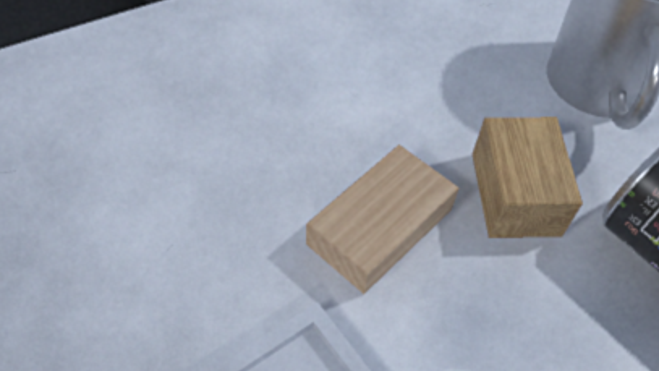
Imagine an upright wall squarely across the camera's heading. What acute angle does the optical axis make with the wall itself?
~35°
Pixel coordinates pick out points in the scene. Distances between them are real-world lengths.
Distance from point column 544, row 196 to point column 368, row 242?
~9.5 cm
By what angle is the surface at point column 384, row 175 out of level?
~0°
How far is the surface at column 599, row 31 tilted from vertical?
~1°
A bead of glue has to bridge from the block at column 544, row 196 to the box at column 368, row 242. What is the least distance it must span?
~1.8 cm
